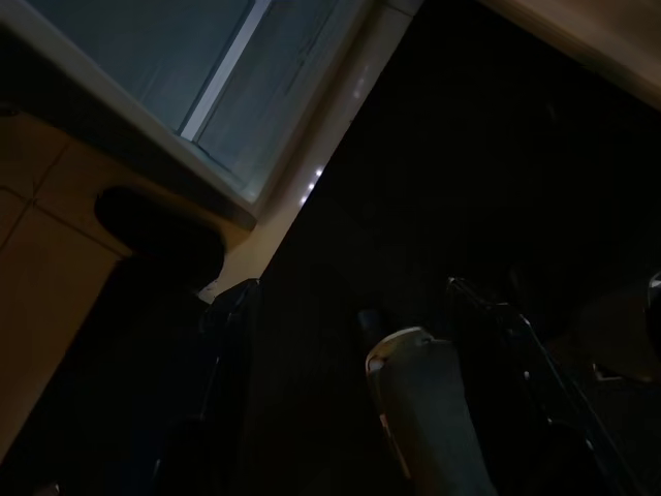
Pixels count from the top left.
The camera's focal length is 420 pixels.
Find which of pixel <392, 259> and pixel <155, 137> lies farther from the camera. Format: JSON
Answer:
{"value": "pixel <392, 259>"}
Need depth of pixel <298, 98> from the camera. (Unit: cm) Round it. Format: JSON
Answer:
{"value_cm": 63}
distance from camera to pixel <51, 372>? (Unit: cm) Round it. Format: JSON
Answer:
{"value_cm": 68}
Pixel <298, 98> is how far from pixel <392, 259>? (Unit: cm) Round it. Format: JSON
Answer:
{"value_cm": 29}
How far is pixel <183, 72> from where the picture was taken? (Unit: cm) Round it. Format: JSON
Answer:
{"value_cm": 38}
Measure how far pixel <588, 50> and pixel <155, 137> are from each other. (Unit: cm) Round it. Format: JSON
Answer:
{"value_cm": 67}
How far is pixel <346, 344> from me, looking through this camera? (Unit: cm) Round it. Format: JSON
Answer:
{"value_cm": 68}
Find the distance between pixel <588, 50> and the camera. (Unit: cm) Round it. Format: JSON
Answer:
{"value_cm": 66}
